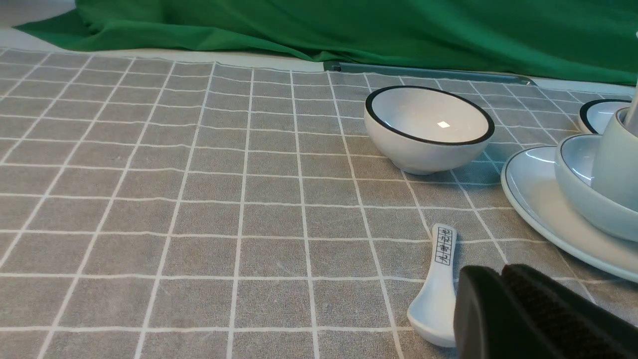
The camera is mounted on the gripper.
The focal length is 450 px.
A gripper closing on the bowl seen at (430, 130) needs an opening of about 0.107 m.
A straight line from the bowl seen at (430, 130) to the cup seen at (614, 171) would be 0.151 m long.
